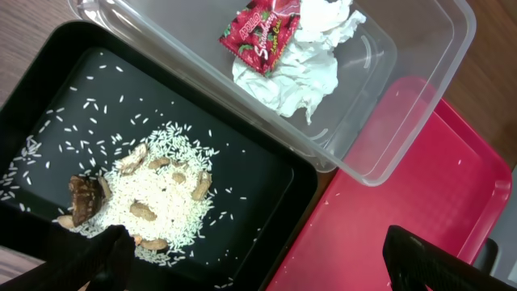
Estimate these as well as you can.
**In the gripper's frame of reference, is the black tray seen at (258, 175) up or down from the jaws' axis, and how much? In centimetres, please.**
The up/down move of the end effector in its own frame that lines it up with the black tray seen at (258, 175) is 8.8 centimetres down.

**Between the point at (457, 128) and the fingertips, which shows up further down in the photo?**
In the photo, the fingertips appear further down.

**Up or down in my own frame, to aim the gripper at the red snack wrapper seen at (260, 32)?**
It's up.

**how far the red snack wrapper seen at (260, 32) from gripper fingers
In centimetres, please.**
It's 21.2 centimetres.

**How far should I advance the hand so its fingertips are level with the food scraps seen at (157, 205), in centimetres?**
About 13.8 centimetres.

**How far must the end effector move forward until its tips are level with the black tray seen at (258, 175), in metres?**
About 0.183 metres, forward only.

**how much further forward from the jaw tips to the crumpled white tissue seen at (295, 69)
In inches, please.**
8.5 inches.

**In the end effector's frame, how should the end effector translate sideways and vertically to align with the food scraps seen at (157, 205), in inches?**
You'd move 4.0 inches to the left and 3.8 inches down.

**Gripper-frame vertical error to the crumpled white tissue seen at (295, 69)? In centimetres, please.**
It's 2.3 centimetres up.

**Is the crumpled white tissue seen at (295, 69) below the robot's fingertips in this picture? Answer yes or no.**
No.

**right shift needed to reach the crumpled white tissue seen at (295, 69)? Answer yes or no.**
Yes.

